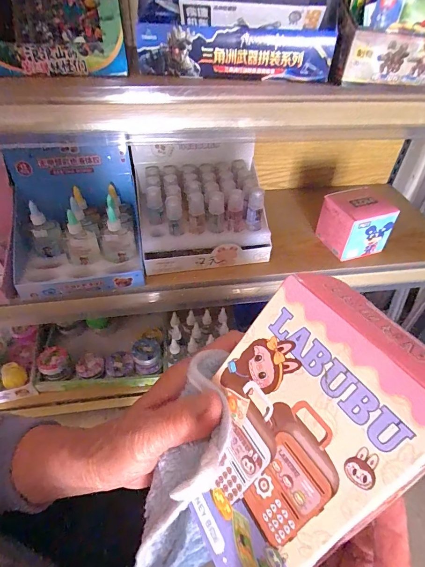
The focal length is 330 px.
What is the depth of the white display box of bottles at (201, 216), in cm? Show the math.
Edges: (138, 208), (265, 208)
Physical size ≈ 22.2 cm
Apparent size = 265 - 138 = 127 px
Distance = focal length × physical size / apparent size = 330 × 22.2 / 127 = 57.7 cm
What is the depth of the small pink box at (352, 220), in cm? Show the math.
Edges: (316, 224), (394, 224)
Physical size ≈ 14.3 cm
Apparent size = 394 - 316 = 78 px
Distance = focal length × physical size / apparent size = 330 × 14.3 / 78 = 60.5 cm
